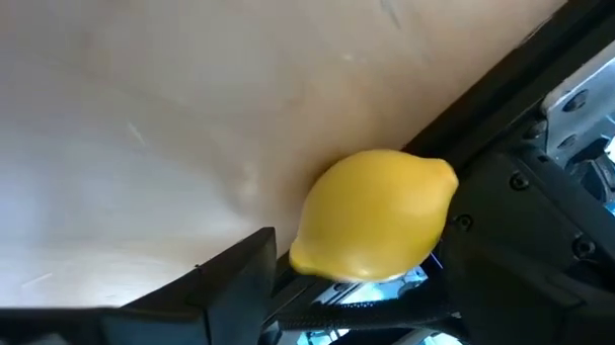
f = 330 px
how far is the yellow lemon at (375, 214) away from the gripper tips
The yellow lemon at (375, 214) sits 10mm from the gripper's fingertips.
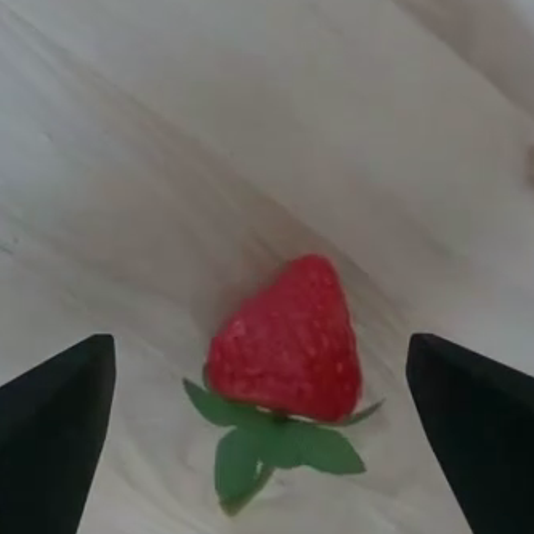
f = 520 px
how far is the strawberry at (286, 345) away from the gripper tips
The strawberry at (286, 345) sits 12mm from the gripper's fingertips.
